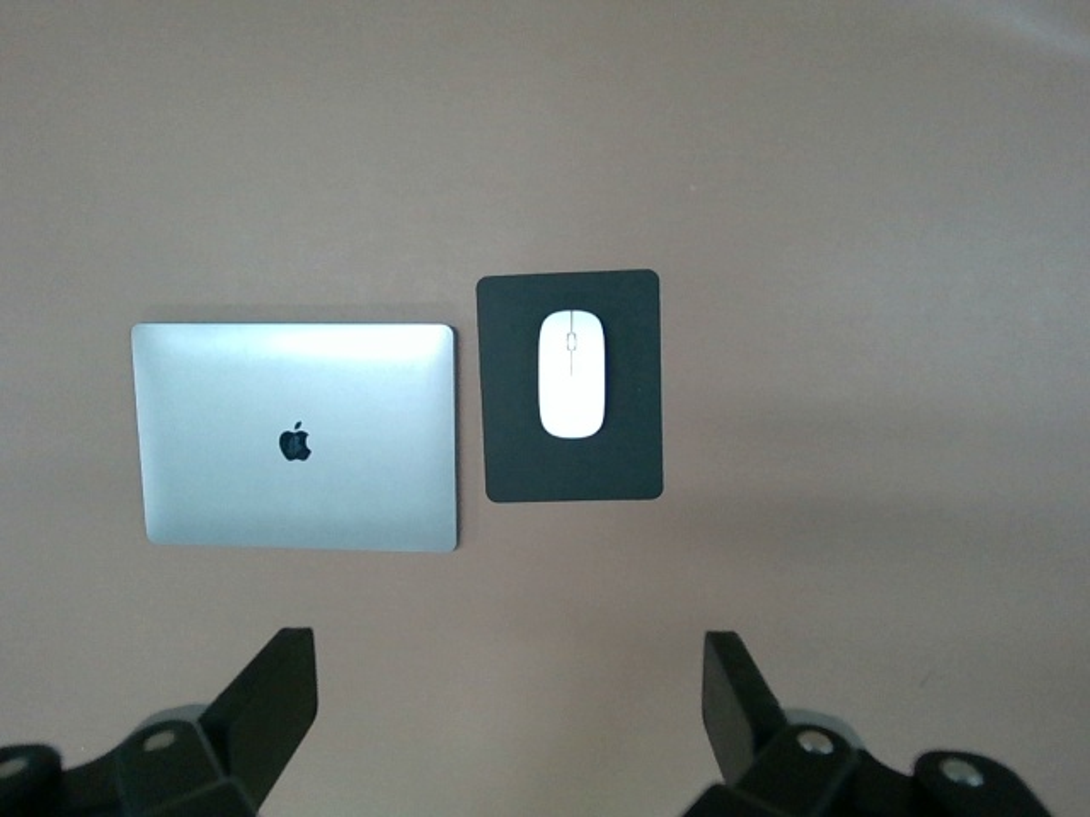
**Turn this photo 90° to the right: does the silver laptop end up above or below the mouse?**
Above

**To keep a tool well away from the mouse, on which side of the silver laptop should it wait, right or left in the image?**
Left

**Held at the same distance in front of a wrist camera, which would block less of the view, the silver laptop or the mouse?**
The mouse

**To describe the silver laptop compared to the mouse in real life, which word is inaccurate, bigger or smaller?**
Smaller

